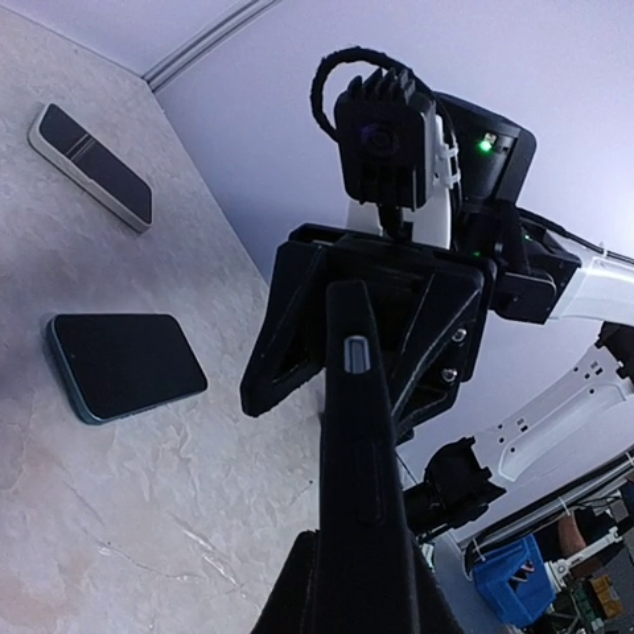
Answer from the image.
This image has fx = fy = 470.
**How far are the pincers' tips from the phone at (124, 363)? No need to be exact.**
roughly 242 mm

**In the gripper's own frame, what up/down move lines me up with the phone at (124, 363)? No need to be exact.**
down: 65 mm

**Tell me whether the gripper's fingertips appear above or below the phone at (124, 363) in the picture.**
below

